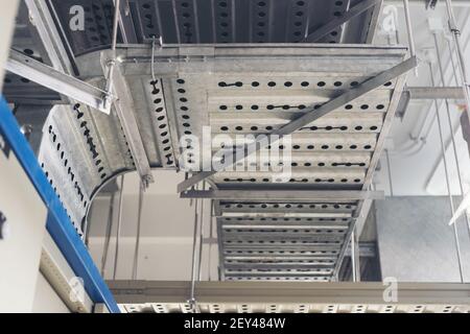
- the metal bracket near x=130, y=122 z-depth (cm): 322
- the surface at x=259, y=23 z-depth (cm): 336
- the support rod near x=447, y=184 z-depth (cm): 468
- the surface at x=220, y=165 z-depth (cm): 360
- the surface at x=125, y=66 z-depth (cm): 309
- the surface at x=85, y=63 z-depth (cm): 315
